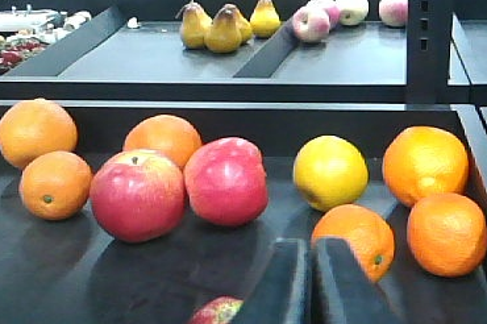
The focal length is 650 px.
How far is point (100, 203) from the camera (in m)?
0.643
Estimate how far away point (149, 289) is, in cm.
60.1
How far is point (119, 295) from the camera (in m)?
0.591
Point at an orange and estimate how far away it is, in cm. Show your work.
Location: (353, 223)
Edge pixels: (323, 214), (392, 259)
Size in pixels = sqrt((392 - 323)**2 + (259 - 214)**2) = 82 px
Actual size ~ 7.2 cm
Depth = focal length * actual size / size in pixels = 650 * 7.2 / 82 = 57.1 cm
